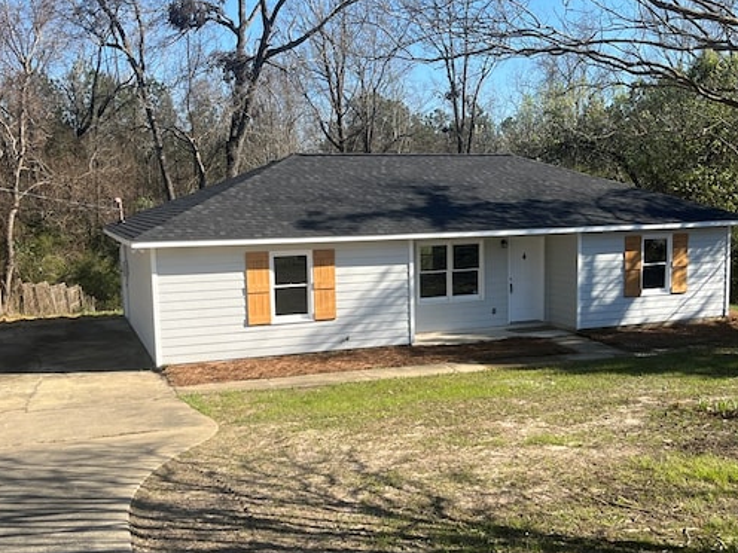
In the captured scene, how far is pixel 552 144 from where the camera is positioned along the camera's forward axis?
27.3 meters

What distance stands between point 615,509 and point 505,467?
4.61 feet

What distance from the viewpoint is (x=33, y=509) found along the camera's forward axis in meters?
6.34

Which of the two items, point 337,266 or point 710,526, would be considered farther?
point 337,266

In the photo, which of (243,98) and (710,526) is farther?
(243,98)

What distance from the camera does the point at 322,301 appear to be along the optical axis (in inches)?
577

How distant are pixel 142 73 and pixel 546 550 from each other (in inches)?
1210

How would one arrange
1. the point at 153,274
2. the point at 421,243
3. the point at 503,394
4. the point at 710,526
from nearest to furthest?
the point at 710,526, the point at 503,394, the point at 153,274, the point at 421,243

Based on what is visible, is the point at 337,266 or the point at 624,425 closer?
the point at 624,425

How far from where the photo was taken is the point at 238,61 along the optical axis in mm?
32166

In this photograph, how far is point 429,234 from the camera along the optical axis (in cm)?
1491

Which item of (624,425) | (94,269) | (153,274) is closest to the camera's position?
(624,425)

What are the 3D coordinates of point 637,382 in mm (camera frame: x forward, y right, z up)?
(11520, 3935, -1559)

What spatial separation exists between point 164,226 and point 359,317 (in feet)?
12.9

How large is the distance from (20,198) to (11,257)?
86.9 inches

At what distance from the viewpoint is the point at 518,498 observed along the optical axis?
6.29 meters

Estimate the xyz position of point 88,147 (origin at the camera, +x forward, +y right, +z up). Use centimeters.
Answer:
(3291, -1152, 528)

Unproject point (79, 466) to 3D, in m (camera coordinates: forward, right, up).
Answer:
(7.83, -2.87, -1.88)

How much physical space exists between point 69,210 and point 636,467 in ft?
85.2

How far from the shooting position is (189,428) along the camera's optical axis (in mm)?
9448

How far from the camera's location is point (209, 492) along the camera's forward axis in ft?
22.2

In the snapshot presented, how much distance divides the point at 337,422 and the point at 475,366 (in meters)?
4.55

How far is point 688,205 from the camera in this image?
18.6 m
